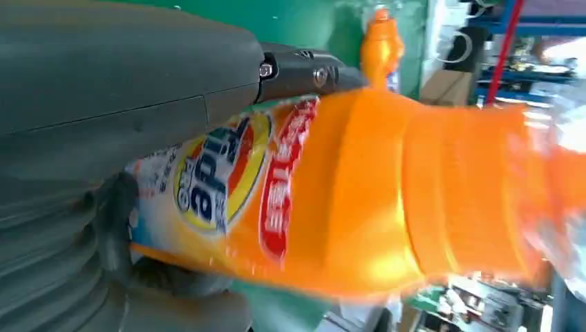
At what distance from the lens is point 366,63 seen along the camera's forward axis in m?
0.477

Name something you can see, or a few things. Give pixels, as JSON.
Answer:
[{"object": "bottle", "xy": [387, 200]}]
